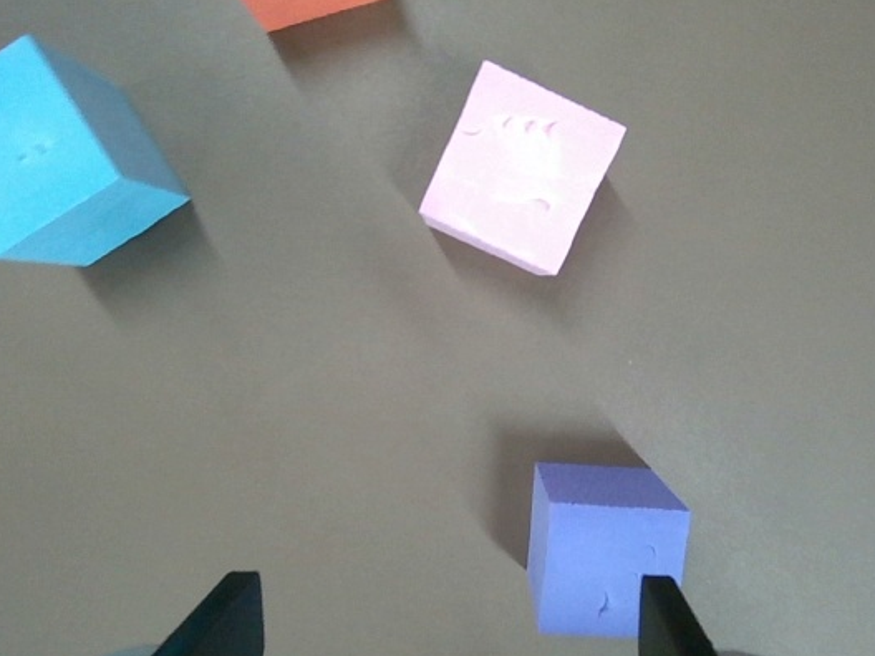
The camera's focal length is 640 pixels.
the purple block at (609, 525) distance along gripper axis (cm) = 10.2
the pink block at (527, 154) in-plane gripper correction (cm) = right 2.4; up 13.6
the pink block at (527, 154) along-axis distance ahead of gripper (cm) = 9.3
